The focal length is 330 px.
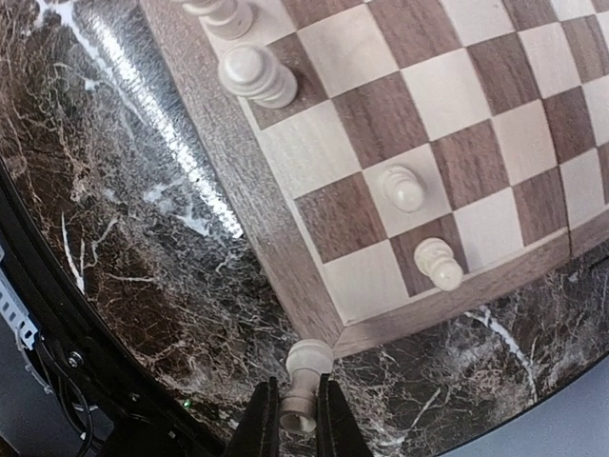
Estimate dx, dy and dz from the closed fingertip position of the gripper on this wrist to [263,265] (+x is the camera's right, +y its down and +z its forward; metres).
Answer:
(-0.015, -0.036, 0.049)

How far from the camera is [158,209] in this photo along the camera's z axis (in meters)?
0.166

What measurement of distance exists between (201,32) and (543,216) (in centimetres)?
17.0

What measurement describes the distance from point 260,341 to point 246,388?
4.4cm

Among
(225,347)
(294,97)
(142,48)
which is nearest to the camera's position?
(294,97)

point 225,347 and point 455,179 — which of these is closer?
point 455,179

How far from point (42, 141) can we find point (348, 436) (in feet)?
0.741

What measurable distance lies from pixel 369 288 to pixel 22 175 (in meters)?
0.234

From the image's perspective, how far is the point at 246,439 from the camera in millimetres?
63

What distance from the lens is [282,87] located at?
4.11 inches

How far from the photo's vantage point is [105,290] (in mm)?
188

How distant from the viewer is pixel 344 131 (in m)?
0.121

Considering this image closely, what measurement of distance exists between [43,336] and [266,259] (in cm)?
23.2

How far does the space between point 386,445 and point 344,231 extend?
0.612 feet

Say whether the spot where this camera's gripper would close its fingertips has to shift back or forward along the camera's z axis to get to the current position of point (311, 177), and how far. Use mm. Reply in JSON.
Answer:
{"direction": "forward", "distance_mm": 35}

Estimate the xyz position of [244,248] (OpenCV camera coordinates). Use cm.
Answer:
(-2.7, 1.0, 16.8)

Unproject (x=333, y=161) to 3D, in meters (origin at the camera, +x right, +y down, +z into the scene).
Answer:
(0.015, -0.027, 0.125)

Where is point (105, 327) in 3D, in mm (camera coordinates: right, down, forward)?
(-136, 70, 199)

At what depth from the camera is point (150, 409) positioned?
0.207 m

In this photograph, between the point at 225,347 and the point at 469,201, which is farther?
the point at 225,347

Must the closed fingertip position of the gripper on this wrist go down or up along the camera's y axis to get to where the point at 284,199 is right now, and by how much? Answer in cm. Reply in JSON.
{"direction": "up", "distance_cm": 6.4}

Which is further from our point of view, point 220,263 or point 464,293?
point 220,263

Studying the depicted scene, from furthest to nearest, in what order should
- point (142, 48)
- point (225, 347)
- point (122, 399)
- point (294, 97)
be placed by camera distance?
point (122, 399) > point (225, 347) > point (142, 48) > point (294, 97)

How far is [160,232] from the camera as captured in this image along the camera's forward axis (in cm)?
17.0

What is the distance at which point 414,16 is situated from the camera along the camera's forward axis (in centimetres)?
10.3

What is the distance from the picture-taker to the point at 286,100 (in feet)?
0.375

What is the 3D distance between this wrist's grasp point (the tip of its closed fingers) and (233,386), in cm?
12.5
